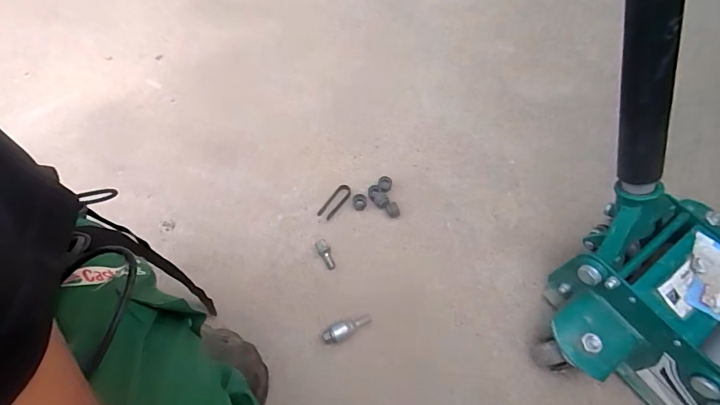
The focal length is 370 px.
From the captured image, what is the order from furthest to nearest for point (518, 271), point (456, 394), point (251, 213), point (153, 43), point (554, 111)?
point (153, 43) > point (554, 111) > point (251, 213) > point (518, 271) > point (456, 394)

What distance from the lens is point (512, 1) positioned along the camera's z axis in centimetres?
98.3

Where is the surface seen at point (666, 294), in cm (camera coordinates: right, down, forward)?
(37.1, 11.2, 44.3)

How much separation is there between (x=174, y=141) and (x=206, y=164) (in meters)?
0.097

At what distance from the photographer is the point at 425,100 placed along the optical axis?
0.795 meters

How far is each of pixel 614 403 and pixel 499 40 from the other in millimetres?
755

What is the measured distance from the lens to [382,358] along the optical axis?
21.76 inches

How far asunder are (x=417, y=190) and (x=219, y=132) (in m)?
0.421

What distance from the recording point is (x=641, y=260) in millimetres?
458

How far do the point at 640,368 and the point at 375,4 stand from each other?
0.957 metres

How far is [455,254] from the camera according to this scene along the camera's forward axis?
624 mm

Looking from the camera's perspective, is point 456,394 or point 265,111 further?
point 265,111

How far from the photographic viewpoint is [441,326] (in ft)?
1.880

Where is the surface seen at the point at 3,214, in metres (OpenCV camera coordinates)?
(-0.178, 0.006, 0.183)

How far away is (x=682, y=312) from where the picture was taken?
0.434 m

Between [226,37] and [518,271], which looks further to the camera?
[226,37]

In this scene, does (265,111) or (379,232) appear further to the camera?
(265,111)

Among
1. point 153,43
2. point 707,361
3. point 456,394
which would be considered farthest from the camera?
point 153,43

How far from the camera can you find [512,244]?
629 millimetres

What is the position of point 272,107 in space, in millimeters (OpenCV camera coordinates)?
(-188, -205, 789)

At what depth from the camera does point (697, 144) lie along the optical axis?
0.719 metres

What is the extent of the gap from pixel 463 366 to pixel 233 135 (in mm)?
594

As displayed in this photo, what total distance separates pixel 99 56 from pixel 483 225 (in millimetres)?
978
